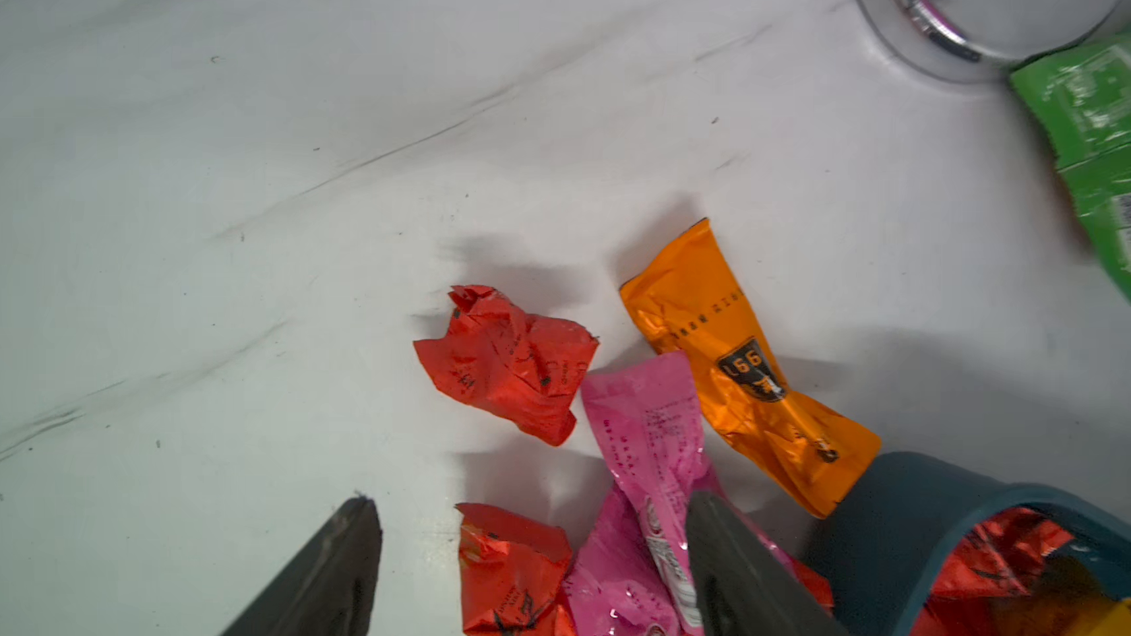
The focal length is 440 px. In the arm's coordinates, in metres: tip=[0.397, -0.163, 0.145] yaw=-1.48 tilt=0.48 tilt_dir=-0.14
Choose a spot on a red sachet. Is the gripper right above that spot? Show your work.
Red sachet: at (508, 362)
Going straight down, the gripper lands at: (483, 389)
Offset right in the picture ≈ 0.010 m
Offset up in the picture ≈ 0.010 m
Picture right, in the arm's axes = (cos(yaw), sin(yaw)) = (cos(-1.48), sin(-1.48)) = (0.091, -0.996)
Picture up, in the arm's axes = (-sin(yaw), cos(yaw)) = (0.996, 0.091)
Move = offset right * picture right + offset up * picture up = 0.010 * (0.091, -0.996) + 0.010 * (0.996, 0.091) = (0.011, -0.009) m
Goal = tip + move = (0.397, -0.163) + (0.011, -0.009) = (0.408, -0.172) m
Distance to move = sqrt(0.011^2 + (-0.009)^2) = 0.014 m
Lined up (within 0.02 m)? 0.014 < 0.02, so yes
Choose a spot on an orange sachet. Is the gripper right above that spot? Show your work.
Orange sachet: at (689, 307)
Going straight down, the gripper lands at: (483, 389)
Offset right in the picture ≈ 0.094 m
Offset up in the picture ≈ 0.029 m
Picture right, in the arm's axes = (cos(yaw), sin(yaw)) = (cos(-1.48), sin(-1.48)) = (0.091, -0.996)
Picture up, in the arm's axes = (-sin(yaw), cos(yaw)) = (0.996, 0.091)
Move = offset right * picture right + offset up * picture up = 0.094 * (0.091, -0.996) + 0.029 * (0.996, 0.091) = (0.037, -0.091) m
Goal = tip + move = (0.397, -0.163) + (0.037, -0.091) = (0.434, -0.254) m
Distance to move = sqrt(0.037^2 + (-0.091)^2) = 0.098 m
Lined up (within 0.02 m)? 0.098 >= 0.02, so no
